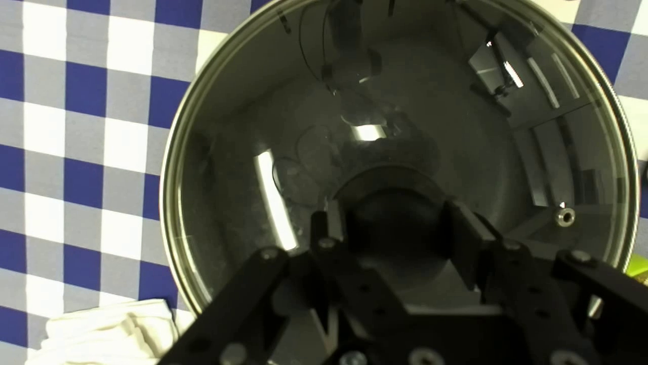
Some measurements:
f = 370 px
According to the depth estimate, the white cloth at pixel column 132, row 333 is 14 inches from the camera.
